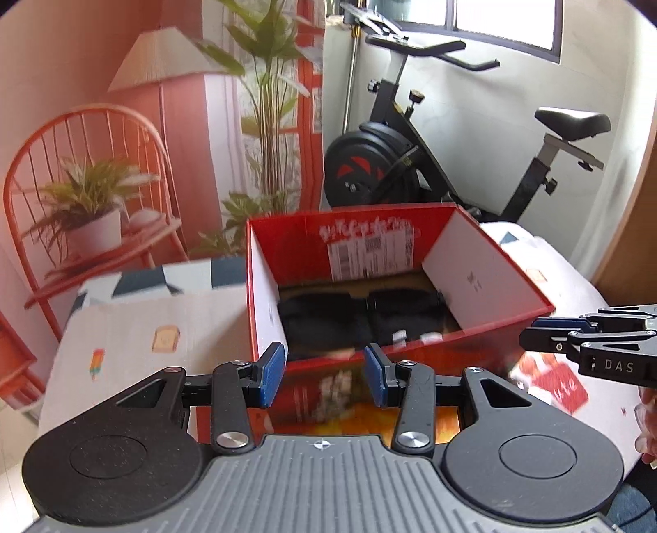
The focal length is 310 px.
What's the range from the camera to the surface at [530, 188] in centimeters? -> Approx. 68.3 cm
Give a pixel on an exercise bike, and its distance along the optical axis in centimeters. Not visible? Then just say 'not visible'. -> [394, 164], 92.7 cm
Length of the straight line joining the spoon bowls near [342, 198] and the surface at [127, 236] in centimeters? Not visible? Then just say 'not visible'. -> not visible
